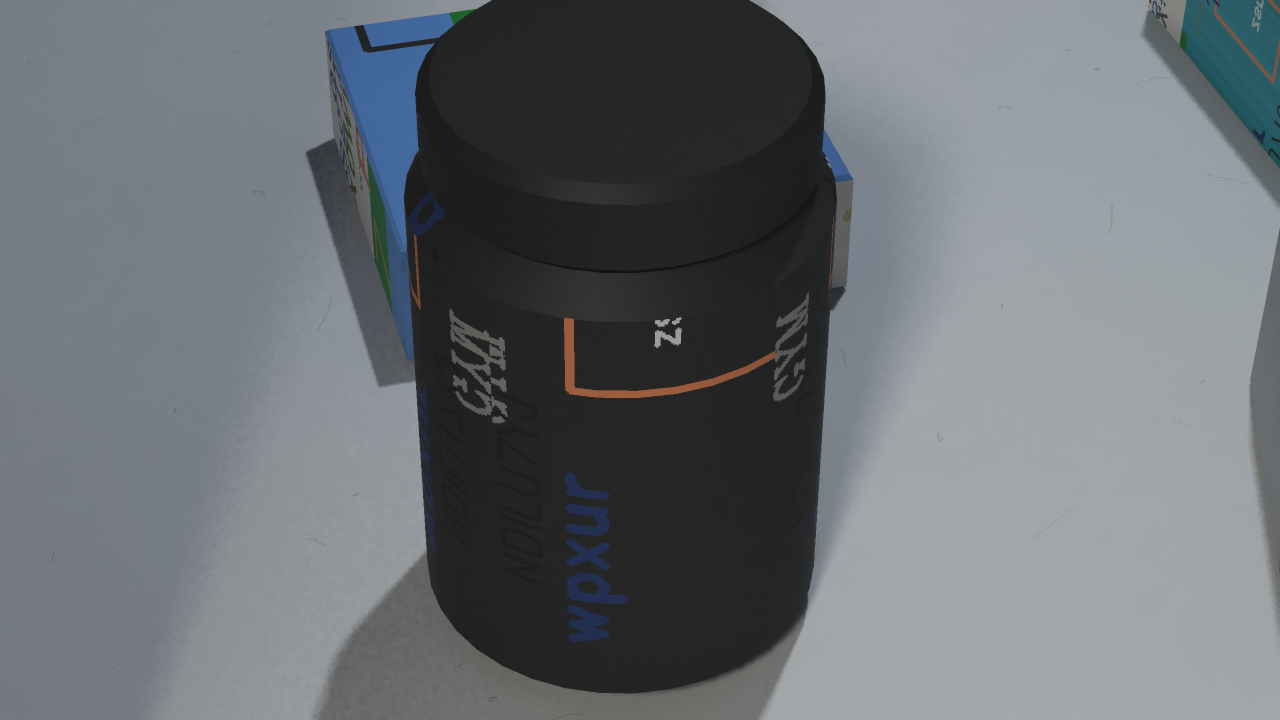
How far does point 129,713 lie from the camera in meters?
0.413

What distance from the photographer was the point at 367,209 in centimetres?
50.0

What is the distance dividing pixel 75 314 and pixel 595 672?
0.463 feet

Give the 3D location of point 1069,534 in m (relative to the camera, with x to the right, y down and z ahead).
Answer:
(0.072, 0.029, 0.446)

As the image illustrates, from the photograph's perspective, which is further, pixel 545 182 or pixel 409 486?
pixel 409 486

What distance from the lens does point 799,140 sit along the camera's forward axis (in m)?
0.364

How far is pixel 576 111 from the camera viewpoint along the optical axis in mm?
367

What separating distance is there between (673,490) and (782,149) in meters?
0.054

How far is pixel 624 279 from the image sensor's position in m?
0.363

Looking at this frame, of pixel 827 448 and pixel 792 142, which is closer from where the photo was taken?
pixel 792 142

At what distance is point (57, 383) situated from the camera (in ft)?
1.560

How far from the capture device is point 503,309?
1.203ft

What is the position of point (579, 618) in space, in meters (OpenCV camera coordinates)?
(-0.009, 0.039, 0.399)

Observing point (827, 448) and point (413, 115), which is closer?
point (827, 448)

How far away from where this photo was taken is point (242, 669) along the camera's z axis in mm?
421

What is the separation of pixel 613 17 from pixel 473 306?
49 millimetres

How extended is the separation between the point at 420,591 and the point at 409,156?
0.299 ft

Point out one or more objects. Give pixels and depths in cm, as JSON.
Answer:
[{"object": "jar", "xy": [620, 333], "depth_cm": 36.4}]
